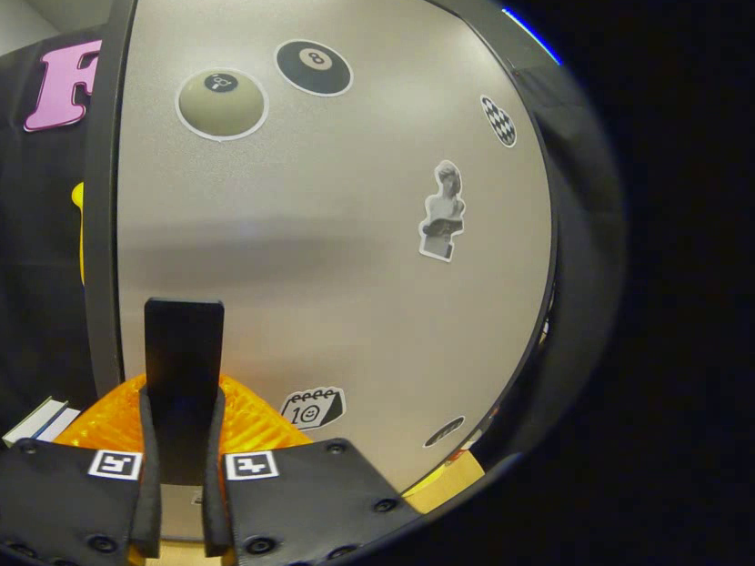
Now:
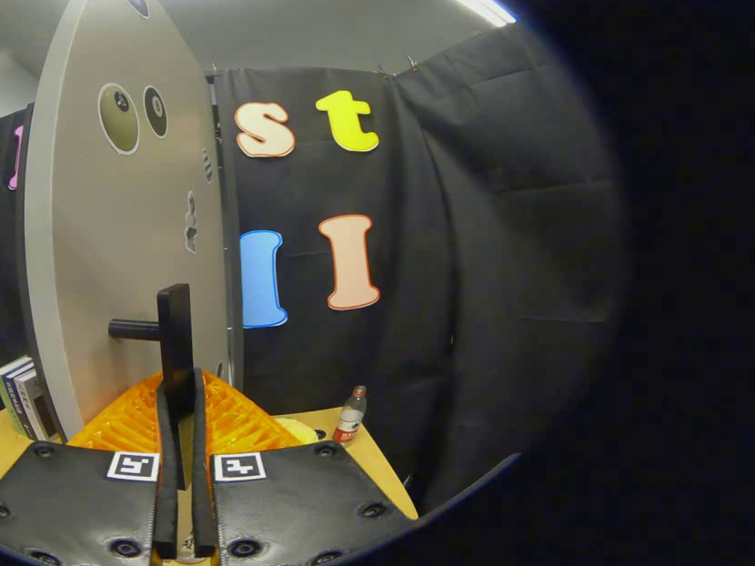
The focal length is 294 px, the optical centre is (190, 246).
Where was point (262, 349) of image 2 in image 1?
hidden
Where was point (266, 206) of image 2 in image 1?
hidden
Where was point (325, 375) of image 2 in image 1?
hidden
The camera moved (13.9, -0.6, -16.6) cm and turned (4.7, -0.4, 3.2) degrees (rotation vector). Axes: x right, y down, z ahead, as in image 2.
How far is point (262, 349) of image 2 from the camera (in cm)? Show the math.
Same point in image 1: hidden, so can't triangulate
Depth by eye ~ 84.8 cm
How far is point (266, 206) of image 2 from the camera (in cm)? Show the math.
Same point in image 1: hidden, so can't triangulate
Depth by eye ~ 85.4 cm
